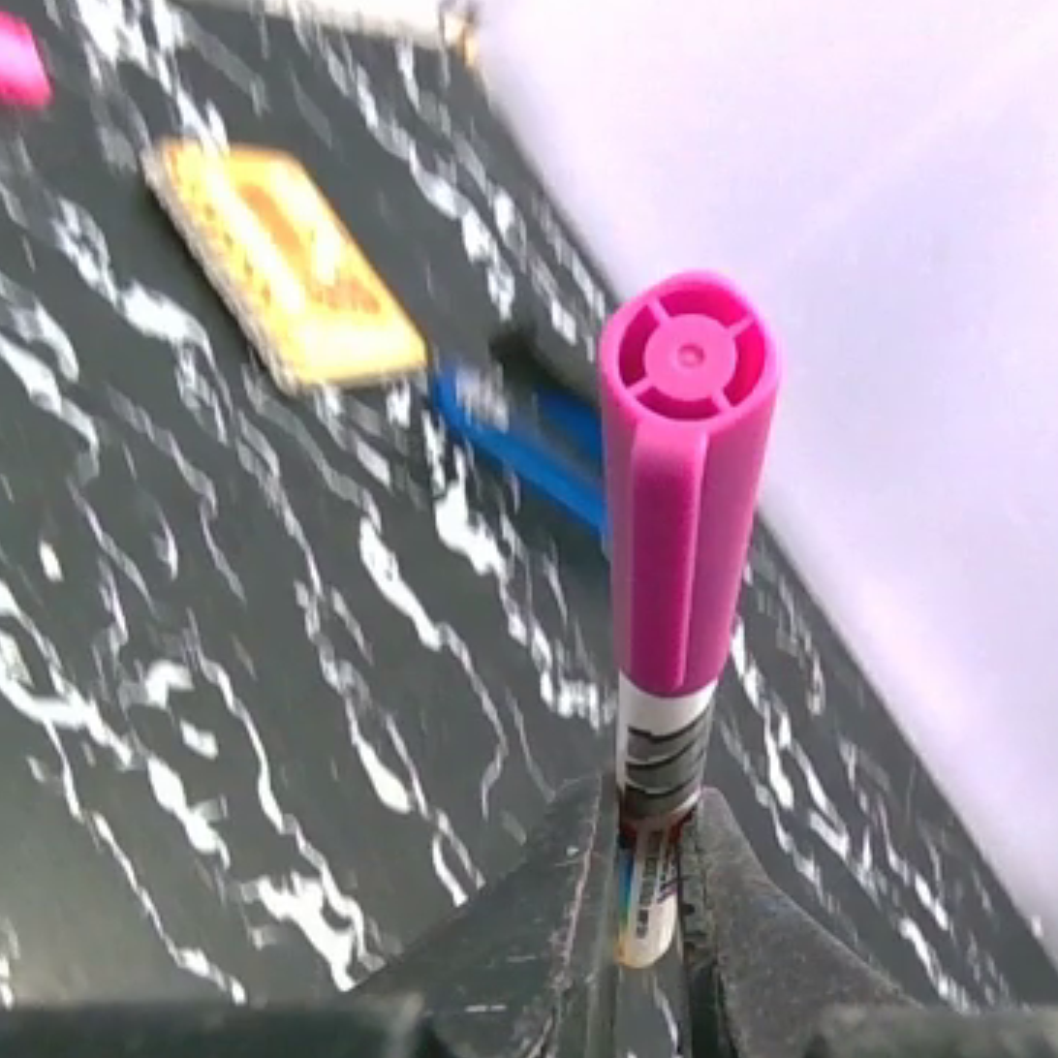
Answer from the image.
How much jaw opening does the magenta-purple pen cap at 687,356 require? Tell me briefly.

The real-world width of the magenta-purple pen cap at 687,356 is close to 0.013 m.

